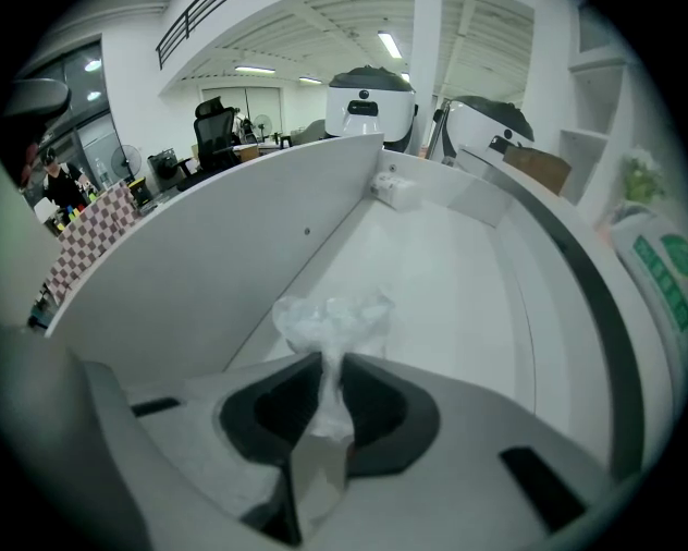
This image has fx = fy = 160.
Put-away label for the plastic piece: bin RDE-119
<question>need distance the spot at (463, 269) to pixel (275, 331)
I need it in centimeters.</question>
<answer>~22.5 cm</answer>
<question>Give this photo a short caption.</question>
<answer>Gripper holding crumpled clear plastic</answer>
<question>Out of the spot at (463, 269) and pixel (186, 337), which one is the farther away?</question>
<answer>The spot at (463, 269) is the farther one.</answer>
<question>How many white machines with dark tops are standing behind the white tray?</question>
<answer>There are two of them.</answer>
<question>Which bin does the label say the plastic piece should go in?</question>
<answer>Bin RDE-119</answer>
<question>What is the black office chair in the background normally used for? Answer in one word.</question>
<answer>Sitting</answer>
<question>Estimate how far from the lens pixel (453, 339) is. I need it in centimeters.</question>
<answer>I'd estimate 13.0 cm.</answer>
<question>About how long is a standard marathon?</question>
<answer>A standard marathon is about 42 kilometres, or 26 miles, long.</answer>
